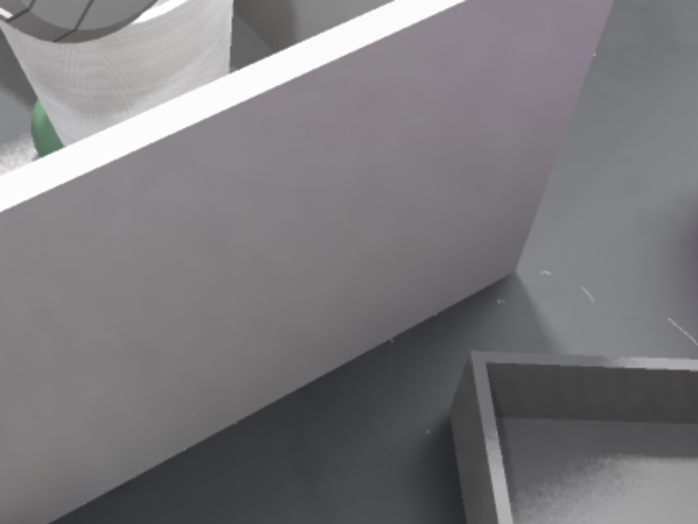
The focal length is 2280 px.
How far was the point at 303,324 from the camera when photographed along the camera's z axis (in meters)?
0.754

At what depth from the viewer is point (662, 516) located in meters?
0.776

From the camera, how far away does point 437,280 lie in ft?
2.627

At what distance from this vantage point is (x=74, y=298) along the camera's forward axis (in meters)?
0.645

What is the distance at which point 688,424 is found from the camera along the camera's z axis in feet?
2.637

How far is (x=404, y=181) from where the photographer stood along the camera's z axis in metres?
0.731

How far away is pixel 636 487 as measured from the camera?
0.782 m

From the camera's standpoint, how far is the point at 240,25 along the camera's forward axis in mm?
895
